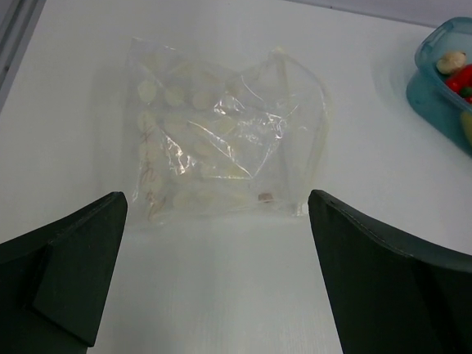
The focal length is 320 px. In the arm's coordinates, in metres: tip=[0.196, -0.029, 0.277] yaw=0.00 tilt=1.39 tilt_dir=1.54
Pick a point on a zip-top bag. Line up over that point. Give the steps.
Zip-top bag: pixel (218, 137)
Going straight down, the gripper lands at: (177, 283)
Offset right in the image ≈ 0.047 m
Offset up in the image ≈ 0.206 m
Image right, in the arm's axes = (cos(yaw), sin(yaw)) = (cos(0.00), sin(0.00)) = (1.000, 0.000)
Image up, in the arm's axes = (-sin(yaw), cos(yaw)) = (0.000, 1.000)
Move = offset right × image right + offset up × image up = 0.047 × (1.000, 0.000) + 0.206 × (0.000, 1.000) = (0.047, 0.206) m
New position = tip + move = (0.196, -0.029) + (0.047, 0.206) = (0.243, 0.177) m
Length of the move = √(0.047² + 0.206²) = 0.211 m
Lined up to begin with (within 0.02 m)? 0.211 ≥ 0.02, so no
